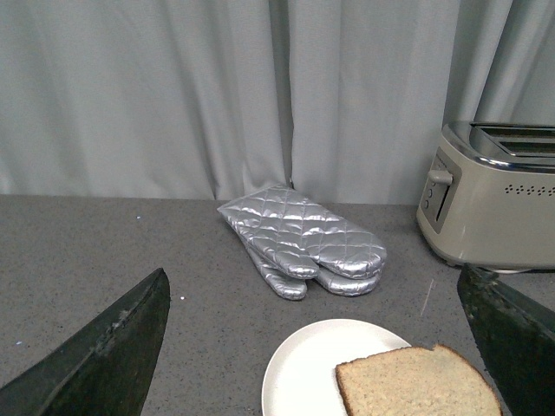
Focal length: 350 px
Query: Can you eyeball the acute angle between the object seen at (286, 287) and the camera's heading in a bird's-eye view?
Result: 49 deg
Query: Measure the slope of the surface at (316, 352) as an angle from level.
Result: 11 deg
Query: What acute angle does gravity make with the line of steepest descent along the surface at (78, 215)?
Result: 90 deg
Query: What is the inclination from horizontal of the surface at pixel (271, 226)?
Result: 6 deg
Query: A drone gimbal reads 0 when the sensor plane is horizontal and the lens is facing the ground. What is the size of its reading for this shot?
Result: 58 deg
